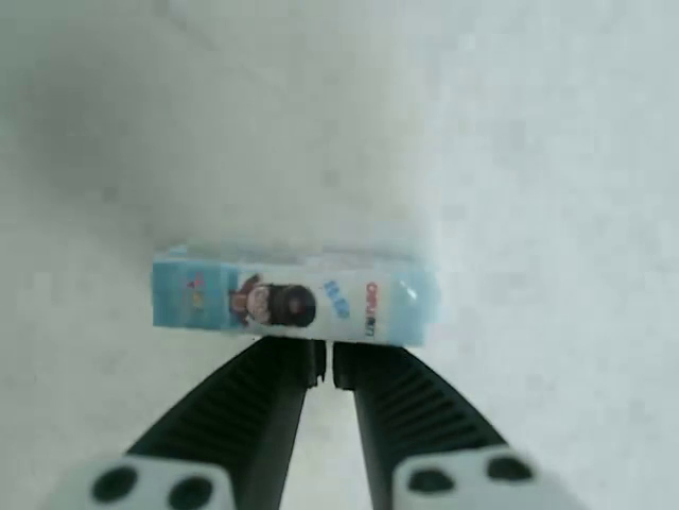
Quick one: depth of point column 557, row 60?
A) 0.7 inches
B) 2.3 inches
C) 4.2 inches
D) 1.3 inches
C
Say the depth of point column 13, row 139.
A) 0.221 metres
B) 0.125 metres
B
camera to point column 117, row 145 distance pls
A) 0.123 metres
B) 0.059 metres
A
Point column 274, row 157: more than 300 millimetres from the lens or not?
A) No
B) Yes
A
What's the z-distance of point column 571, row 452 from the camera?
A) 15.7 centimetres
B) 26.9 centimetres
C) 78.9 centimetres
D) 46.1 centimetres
A
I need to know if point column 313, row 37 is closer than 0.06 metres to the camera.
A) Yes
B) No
B
